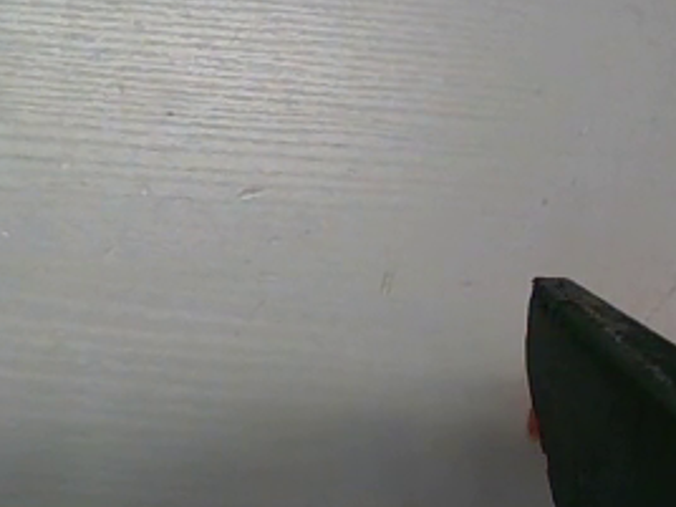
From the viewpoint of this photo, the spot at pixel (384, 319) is thirty centimetres away.
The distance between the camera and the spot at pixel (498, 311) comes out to thirty-one centimetres.
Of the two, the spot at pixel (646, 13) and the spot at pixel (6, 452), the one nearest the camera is the spot at pixel (6, 452).
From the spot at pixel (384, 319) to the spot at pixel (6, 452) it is eleven centimetres.
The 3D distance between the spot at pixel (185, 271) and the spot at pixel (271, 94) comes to six centimetres.
